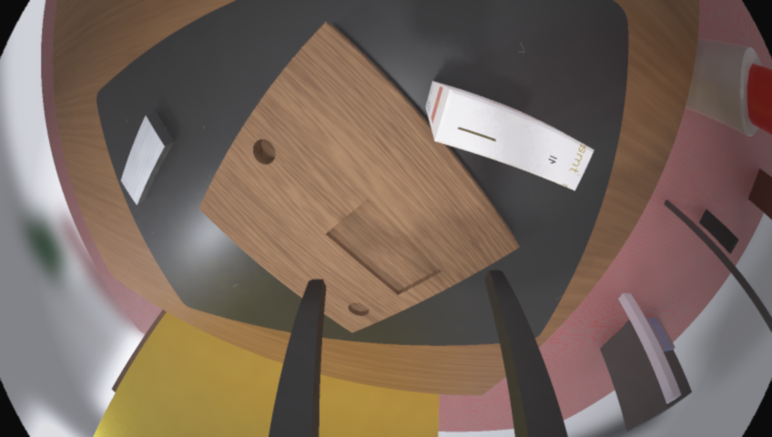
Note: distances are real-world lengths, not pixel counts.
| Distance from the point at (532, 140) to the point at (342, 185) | 0.105 m |
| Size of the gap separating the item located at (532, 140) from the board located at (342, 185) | 0.004 m |
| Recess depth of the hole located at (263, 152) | 0.010 m |
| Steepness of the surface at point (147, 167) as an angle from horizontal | 1 deg |
